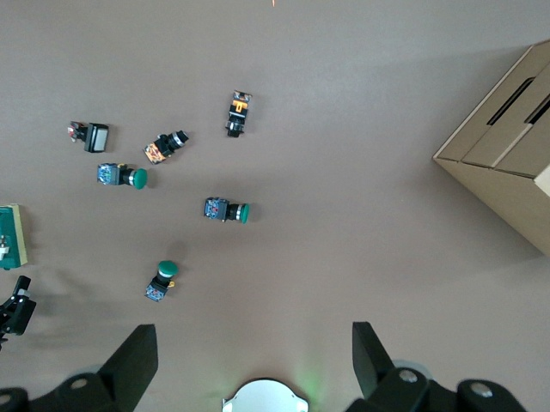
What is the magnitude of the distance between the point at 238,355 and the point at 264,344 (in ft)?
0.20

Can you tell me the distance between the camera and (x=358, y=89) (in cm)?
57.8

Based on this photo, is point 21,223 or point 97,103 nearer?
point 97,103

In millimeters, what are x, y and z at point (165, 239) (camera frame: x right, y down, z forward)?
(-218, 62, 647)

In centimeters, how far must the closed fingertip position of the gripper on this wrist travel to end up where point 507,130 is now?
47.7

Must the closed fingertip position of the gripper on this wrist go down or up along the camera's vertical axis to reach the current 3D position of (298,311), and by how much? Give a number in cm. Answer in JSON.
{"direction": "down", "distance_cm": 15.4}

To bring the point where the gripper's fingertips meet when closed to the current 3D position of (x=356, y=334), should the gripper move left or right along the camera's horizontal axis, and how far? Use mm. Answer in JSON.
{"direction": "right", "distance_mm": 45}

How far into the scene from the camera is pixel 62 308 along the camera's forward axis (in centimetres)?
68.7

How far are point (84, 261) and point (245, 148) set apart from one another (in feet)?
1.30

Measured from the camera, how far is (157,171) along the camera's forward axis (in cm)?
61.5

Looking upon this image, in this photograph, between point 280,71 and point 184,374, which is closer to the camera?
point 280,71

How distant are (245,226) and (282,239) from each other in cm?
7.6

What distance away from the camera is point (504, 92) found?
0.54 m

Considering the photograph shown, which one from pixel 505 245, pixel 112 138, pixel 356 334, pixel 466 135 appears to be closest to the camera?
pixel 356 334

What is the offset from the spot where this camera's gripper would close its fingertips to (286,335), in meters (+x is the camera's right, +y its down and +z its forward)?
(0.031, 0.209, 0.532)

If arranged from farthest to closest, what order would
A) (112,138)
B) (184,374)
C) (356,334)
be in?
(184,374) > (112,138) > (356,334)

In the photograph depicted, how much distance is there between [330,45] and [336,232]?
333 millimetres

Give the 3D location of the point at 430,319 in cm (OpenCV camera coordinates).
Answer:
(31.7, 23.3, 68.4)

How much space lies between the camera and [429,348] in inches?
27.56

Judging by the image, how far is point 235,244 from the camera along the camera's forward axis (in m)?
0.65

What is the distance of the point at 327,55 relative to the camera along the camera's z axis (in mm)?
565

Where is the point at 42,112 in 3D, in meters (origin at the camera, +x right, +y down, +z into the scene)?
(-0.422, -0.172, 0.592)

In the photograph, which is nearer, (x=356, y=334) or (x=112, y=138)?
(x=356, y=334)

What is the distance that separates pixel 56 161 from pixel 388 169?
615mm

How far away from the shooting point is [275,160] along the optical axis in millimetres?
609

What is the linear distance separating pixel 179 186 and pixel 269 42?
0.989ft

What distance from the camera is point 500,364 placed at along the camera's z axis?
0.71 m
